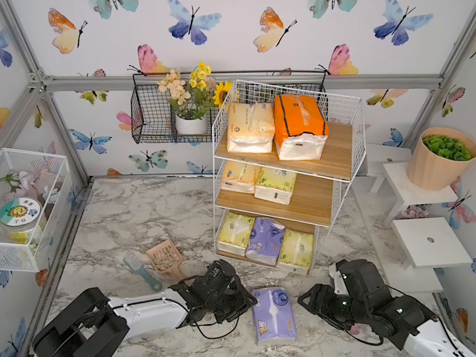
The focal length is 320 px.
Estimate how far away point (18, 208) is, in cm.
67.0
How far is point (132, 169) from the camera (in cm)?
124.6
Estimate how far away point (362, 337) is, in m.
0.861
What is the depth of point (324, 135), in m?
0.653
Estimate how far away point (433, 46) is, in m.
0.894
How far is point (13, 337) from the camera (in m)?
0.863
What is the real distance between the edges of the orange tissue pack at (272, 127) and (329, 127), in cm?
11.6
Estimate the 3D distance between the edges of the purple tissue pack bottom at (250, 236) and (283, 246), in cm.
10.5
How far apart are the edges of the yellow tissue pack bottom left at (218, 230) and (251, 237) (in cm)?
10.3
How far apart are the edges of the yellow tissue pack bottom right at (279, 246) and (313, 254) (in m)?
0.100
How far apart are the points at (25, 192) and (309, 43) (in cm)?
83.2
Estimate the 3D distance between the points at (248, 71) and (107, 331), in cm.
75.9
